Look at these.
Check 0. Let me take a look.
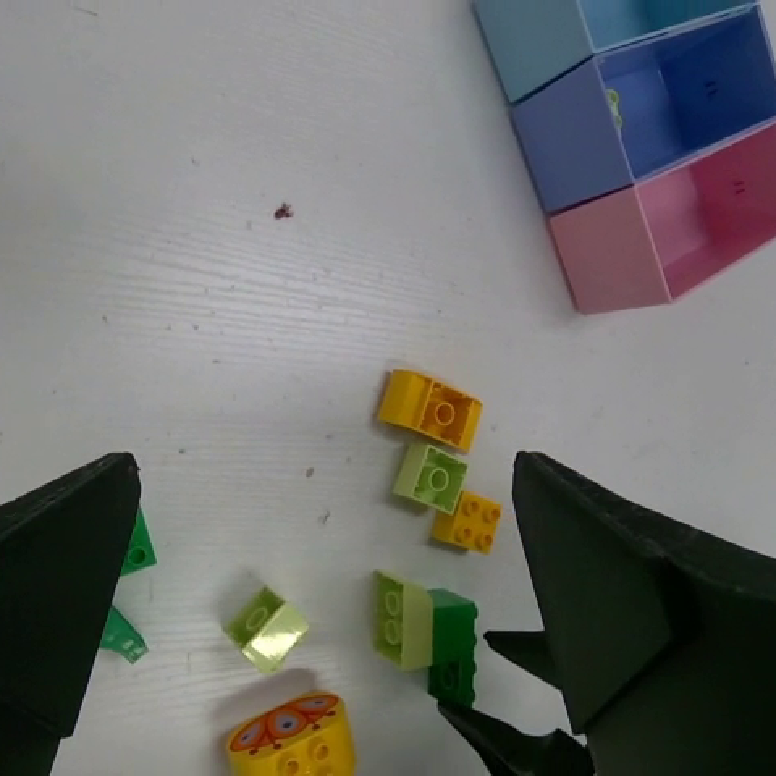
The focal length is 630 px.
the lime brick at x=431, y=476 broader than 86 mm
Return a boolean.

False

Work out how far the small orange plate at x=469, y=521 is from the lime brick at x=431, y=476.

About 40 mm

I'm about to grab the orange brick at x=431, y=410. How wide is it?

About 33 mm

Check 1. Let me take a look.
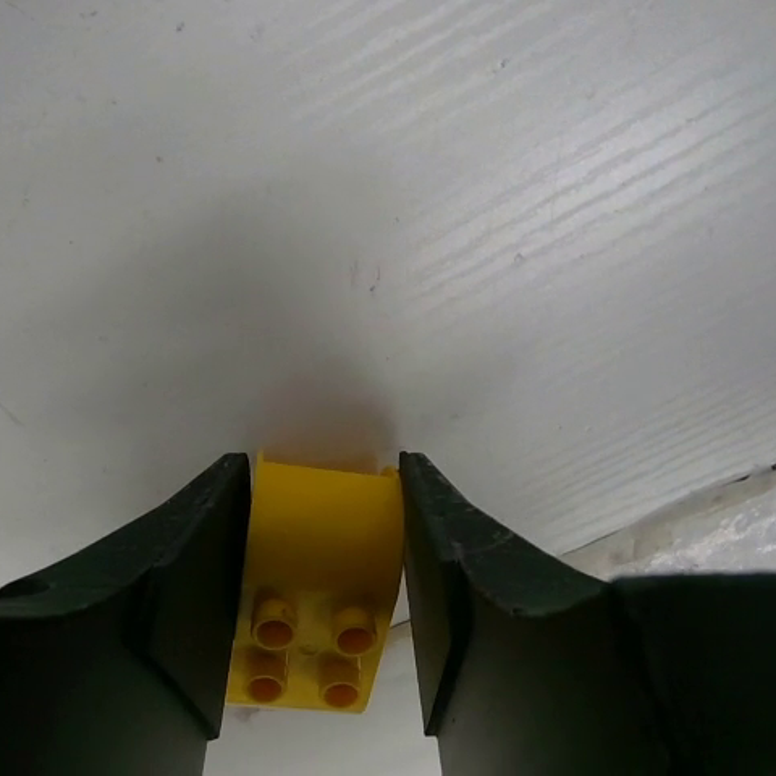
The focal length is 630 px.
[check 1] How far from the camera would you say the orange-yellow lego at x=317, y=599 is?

About 128 mm

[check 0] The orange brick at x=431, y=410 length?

About 59 mm

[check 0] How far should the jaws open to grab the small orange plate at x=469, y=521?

About 37 mm

